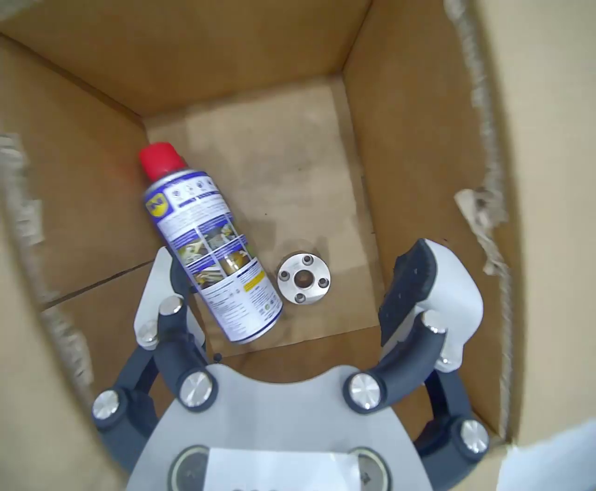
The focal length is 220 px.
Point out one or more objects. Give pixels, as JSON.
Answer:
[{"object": "metal ring", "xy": [304, 279]}]

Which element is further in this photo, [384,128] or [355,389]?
[384,128]

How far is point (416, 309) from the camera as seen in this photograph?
74 mm

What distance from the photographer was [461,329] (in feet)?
0.227

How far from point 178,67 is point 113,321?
0.621 ft

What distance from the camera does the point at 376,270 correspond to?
26.2cm

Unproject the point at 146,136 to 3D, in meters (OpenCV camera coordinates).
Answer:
(-0.153, -0.111, 0.229)

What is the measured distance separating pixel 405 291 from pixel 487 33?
119mm

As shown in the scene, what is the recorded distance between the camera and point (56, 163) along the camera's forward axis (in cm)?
12.1

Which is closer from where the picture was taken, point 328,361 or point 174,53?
point 174,53

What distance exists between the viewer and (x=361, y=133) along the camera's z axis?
8.98 inches

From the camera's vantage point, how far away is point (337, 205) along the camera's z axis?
0.249 metres

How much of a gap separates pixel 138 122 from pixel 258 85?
127 millimetres

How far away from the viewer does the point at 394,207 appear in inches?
7.88

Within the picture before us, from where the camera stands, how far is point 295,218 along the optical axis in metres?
0.250

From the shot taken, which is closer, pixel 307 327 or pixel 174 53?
pixel 174 53

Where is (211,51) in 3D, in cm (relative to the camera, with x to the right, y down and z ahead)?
(-5.9, -14.1, 15.7)

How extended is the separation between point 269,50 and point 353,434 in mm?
237
